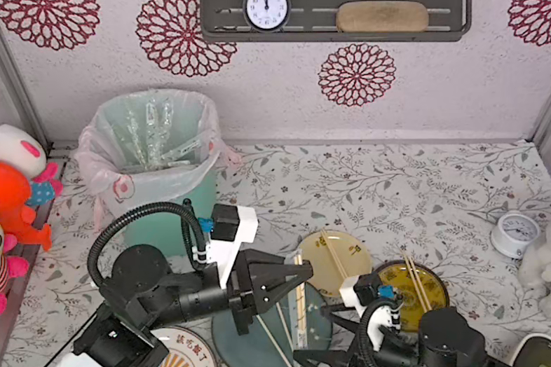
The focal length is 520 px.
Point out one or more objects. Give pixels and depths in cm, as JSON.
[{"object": "wooden brush on shelf", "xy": [352, 17], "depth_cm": 92.5}, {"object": "small white alarm clock", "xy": [513, 234], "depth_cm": 102.9}, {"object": "pink white plush toy", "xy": [0, 141], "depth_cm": 95.6}]
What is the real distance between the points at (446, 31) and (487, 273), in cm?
46.9
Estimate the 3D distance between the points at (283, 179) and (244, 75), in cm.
24.5
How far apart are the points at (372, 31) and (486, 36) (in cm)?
30.7
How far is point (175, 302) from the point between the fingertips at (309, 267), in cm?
16.2
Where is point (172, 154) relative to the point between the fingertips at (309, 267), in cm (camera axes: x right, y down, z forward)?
-22.1, -15.9, 30.6
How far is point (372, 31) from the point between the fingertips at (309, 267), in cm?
49.6
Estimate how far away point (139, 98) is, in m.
0.957
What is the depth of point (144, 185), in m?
0.830
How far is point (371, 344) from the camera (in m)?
0.650
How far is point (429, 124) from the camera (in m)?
1.261
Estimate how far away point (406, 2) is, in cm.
94.0
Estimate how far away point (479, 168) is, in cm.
119.9
